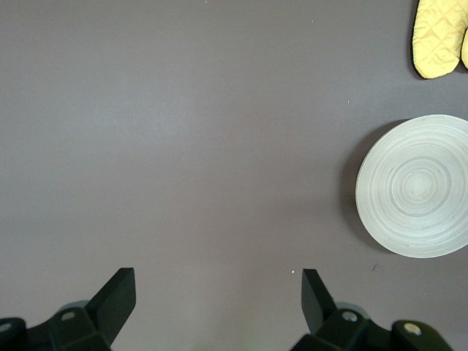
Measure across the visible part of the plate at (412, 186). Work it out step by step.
True span ≈ 28.8 cm
Edge pixels: (412, 119), (412, 257)
Apparent span = 257 − 119 = 138 px
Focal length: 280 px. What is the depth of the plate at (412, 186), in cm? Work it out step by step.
Depth = focal length × true span / apparent span = 280 × 28.8 / 138 = 58.4 cm
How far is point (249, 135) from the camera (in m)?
0.603
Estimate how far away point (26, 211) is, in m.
0.630
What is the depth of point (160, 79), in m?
0.587
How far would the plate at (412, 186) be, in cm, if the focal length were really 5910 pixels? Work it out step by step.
Depth = focal length × true span / apparent span = 5910 × 28.8 / 138 = 1233.4 cm
